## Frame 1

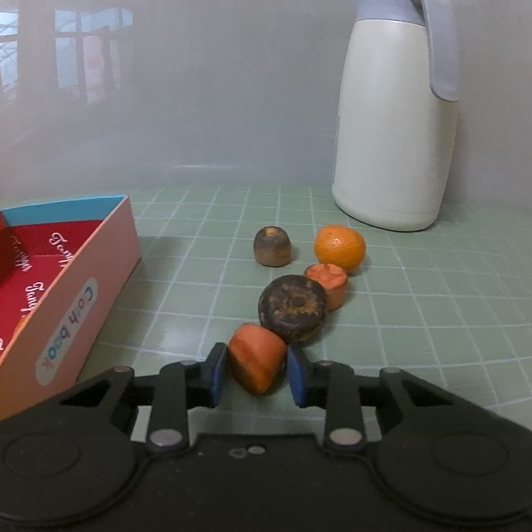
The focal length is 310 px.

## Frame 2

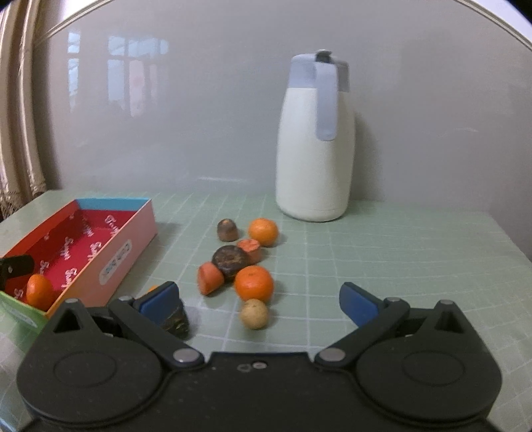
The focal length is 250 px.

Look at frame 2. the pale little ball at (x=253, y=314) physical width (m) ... 0.027
